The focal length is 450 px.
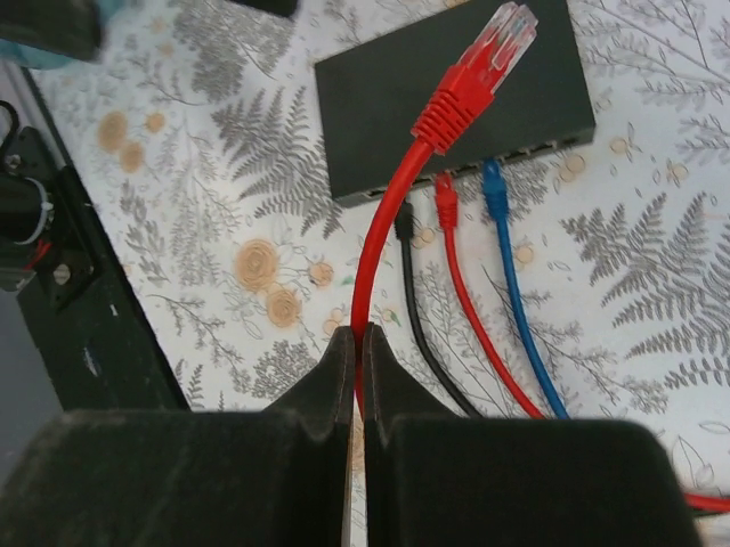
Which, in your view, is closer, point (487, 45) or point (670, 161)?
point (487, 45)

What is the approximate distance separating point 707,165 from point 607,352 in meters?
0.112

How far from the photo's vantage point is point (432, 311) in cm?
28.5

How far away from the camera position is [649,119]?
0.247m

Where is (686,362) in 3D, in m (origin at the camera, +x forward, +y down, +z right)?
(0.231, 0.044, 0.167)

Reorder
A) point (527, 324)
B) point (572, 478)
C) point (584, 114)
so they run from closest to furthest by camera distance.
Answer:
point (572, 478)
point (584, 114)
point (527, 324)

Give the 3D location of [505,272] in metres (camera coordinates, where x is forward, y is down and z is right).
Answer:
(0.257, -0.003, 0.081)

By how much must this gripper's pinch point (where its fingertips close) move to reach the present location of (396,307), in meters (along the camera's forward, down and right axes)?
(0.145, 0.000, 0.022)

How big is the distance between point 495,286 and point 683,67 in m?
0.156

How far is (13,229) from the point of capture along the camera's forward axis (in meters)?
0.404

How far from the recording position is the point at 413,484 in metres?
0.032

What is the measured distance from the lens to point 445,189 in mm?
272

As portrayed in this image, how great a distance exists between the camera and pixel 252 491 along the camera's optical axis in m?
0.031

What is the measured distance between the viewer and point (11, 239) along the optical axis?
0.411m

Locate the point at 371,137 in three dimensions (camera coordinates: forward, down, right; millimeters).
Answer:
(284, -90, 4)

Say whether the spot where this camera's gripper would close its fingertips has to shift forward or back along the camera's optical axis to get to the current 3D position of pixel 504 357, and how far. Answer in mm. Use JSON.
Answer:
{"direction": "forward", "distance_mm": 117}

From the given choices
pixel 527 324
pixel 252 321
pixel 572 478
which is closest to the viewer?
pixel 572 478

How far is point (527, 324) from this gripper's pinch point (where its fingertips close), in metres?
0.149

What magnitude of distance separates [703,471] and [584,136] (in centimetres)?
18.4

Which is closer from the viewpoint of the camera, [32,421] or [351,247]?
[351,247]

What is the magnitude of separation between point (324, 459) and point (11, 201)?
1.564 ft

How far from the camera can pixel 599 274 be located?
0.250m

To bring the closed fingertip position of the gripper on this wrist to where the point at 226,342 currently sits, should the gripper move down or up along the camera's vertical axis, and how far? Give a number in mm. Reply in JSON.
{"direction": "down", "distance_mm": 30}

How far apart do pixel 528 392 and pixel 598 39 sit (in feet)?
0.693

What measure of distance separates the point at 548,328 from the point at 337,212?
0.519 feet

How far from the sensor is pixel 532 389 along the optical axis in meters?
0.259
